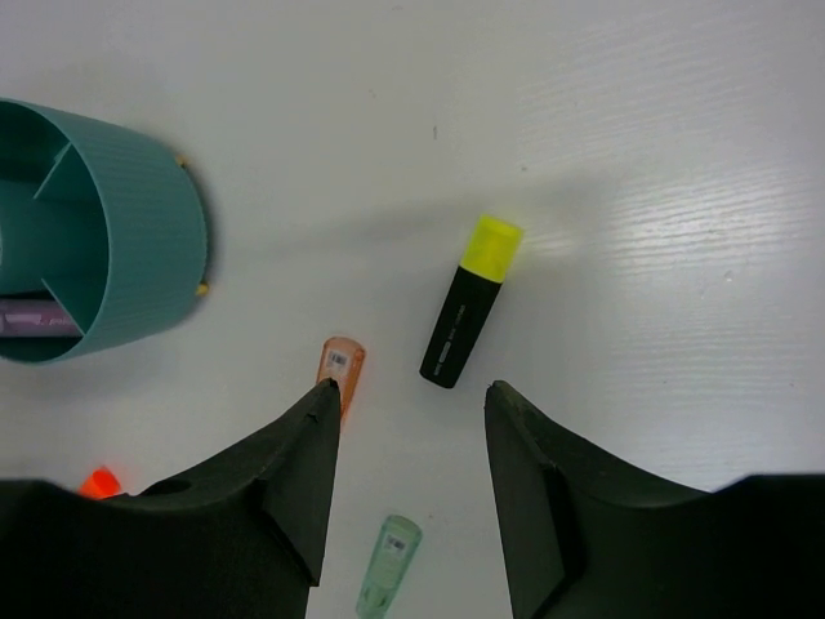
With image x growing to the right, if the target is the orange-capped marker at [342, 355] and the gripper is at the yellow-capped pen at [496, 239], is the error (target x minus gripper x) positive or negative?
negative

If the photo is cropped starting at the upper edge, would the green highlighter at [400, 538] be removed before the yellow-capped pen at [496, 239]?
no

Reading the image from its top edge downward, does the orange-capped marker at [342, 355] come before the yellow-capped pen at [496, 239]?
no

If the yellow-capped pen at [496, 239] and the orange-capped marker at [342, 355] were packed into a tray keeping their left-to-right order from the photo, which end would the orange-capped marker at [342, 355] go in, right or left?
left

